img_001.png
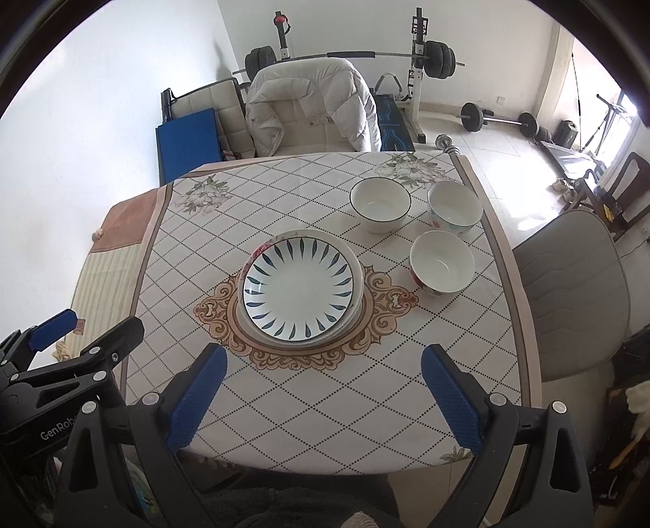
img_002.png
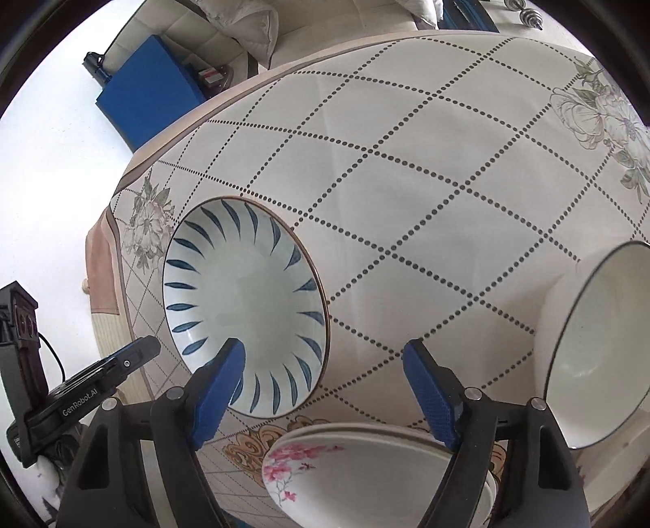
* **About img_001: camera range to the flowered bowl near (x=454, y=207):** 449 mm
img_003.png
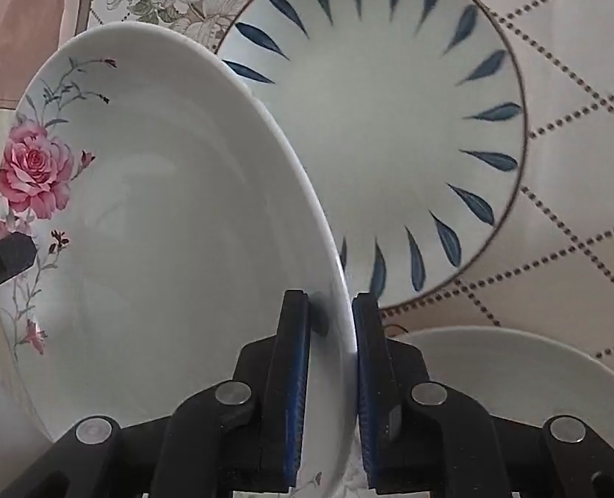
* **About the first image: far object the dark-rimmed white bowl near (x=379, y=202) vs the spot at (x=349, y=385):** the dark-rimmed white bowl near (x=379, y=202)
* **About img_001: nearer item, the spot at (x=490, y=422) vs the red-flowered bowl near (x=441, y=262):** the spot at (x=490, y=422)
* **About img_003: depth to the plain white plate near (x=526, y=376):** 175 mm
